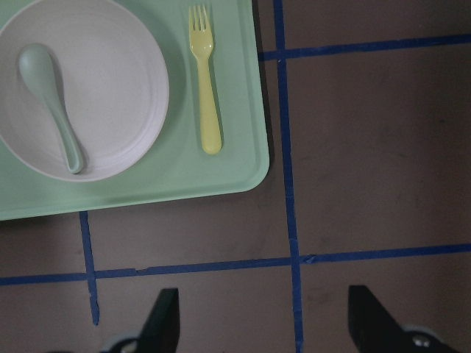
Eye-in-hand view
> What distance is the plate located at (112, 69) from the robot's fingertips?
Straight-line range from the fingertips to the plate located at (112, 69): 32.2 cm.
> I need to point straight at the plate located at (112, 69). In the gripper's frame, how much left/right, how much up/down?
To line the gripper up with the plate located at (112, 69) in its own frame, it should move 15.4 cm left and 15.5 cm up.
